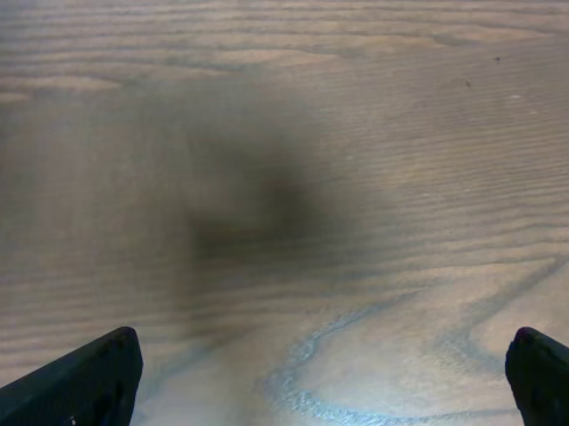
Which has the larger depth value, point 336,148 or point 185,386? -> Point 336,148.
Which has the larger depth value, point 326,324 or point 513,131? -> Point 513,131.
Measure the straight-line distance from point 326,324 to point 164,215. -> Approximately 124 mm.
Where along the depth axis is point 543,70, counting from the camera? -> Approximately 289 mm.
